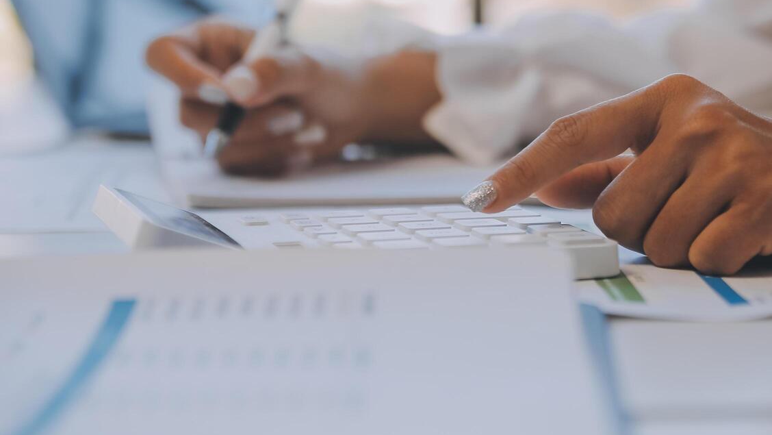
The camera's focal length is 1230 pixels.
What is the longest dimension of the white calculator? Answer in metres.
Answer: 0.183
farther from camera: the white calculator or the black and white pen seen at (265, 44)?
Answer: black and white pen
